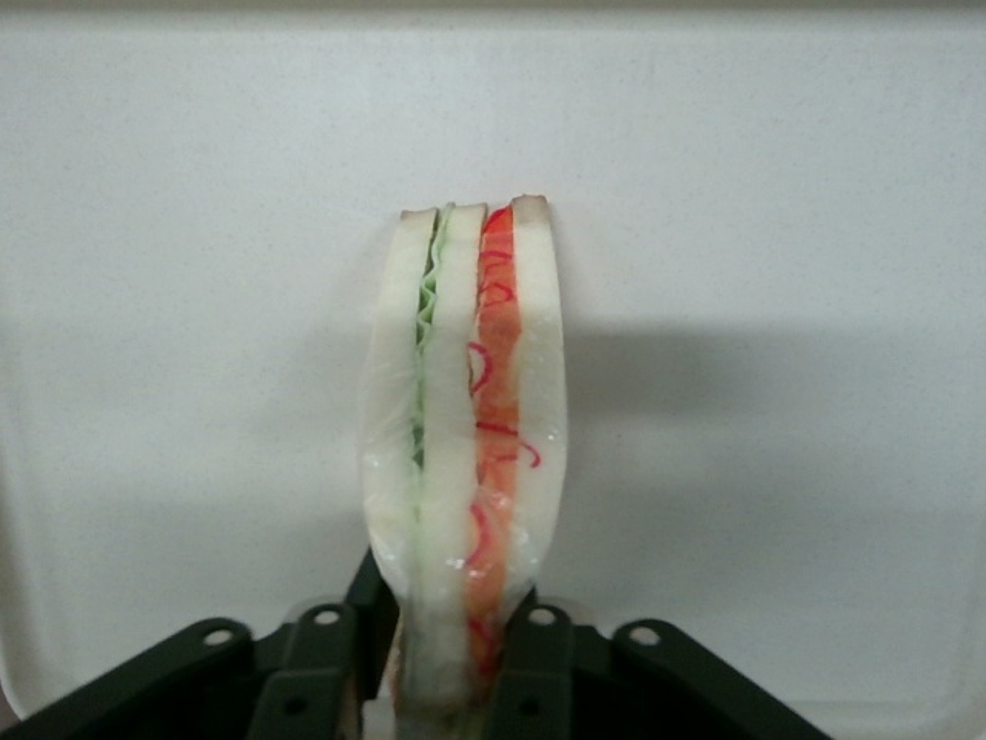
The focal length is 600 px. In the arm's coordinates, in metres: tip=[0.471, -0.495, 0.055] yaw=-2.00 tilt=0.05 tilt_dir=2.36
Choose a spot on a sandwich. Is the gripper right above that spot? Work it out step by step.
Sandwich: pixel (466, 447)
Spot straight below the gripper: (452, 569)
Gap right in the image ≈ 0.005 m
Gap up in the image ≈ 0.041 m
Image right, in the arm's axes = (cos(yaw), sin(yaw)) = (cos(-2.00), sin(-2.00)) = (-0.416, -0.909)
Image up, in the arm's axes = (-sin(yaw), cos(yaw)) = (0.909, -0.416)
Move = gap right * image right + gap up * image up = 0.005 * (-0.416, -0.909) + 0.041 * (0.909, -0.416) = (0.035, -0.022) m
Goal = tip + move = (0.471, -0.495) + (0.035, -0.022) = (0.506, -0.517) m
Distance to move = sqrt(0.035^2 + (-0.022)^2) = 0.041 m
Lined up (within 0.02 m)? 0.041 >= 0.02, so no
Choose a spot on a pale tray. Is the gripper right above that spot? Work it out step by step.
Pale tray: pixel (800, 201)
Spot straight below the gripper: (452, 569)
Gap right in the image ≈ 0.109 m
Gap up in the image ≈ 0.099 m
Image right, in the arm's axes = (cos(yaw), sin(yaw)) = (cos(-2.00), sin(-2.00)) = (-0.416, -0.909)
Image up, in the arm's axes = (-sin(yaw), cos(yaw)) = (0.909, -0.416)
Move = gap right * image right + gap up * image up = 0.109 * (-0.416, -0.909) + 0.099 * (0.909, -0.416) = (0.045, -0.140) m
Goal = tip + move = (0.471, -0.495) + (0.045, -0.140) = (0.516, -0.635) m
Distance to move = sqrt(0.045^2 + (-0.140)^2) = 0.147 m
Lined up (within 0.02 m)? 0.147 >= 0.02, so no
